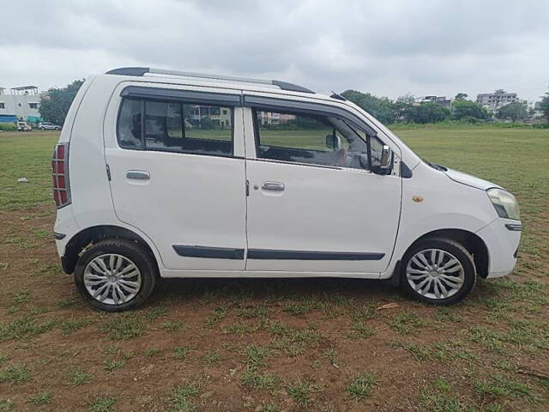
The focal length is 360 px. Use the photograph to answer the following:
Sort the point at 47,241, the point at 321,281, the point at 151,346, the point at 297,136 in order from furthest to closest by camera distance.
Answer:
the point at 47,241
the point at 321,281
the point at 297,136
the point at 151,346

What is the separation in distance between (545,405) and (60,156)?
3877 mm

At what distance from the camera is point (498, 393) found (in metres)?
2.26

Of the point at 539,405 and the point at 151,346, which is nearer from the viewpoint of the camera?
the point at 539,405

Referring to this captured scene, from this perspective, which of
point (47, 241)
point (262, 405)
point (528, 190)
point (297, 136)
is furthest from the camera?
point (528, 190)

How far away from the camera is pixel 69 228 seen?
3.05 m

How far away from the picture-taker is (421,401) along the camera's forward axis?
221 cm

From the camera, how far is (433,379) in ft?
7.82

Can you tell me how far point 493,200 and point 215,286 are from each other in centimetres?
278

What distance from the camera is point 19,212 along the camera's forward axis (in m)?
6.39

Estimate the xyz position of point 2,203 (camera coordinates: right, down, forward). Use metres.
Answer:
(-5.34, -0.04, 6.98)

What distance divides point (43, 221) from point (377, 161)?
5.46 meters

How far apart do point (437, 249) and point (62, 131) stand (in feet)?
11.3

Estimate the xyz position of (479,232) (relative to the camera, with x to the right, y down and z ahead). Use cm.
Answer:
(184, 24, 320)

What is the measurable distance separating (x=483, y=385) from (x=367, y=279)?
1445mm

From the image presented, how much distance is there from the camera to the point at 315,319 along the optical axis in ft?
10.1

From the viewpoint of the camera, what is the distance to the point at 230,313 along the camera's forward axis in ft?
10.4

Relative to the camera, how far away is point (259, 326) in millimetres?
2975

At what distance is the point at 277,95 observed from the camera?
306 cm

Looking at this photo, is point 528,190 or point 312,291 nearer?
point 312,291

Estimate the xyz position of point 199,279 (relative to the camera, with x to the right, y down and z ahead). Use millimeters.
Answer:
(-825, 806, 3910)

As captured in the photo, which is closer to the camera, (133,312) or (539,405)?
(539,405)

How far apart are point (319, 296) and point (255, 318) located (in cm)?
73
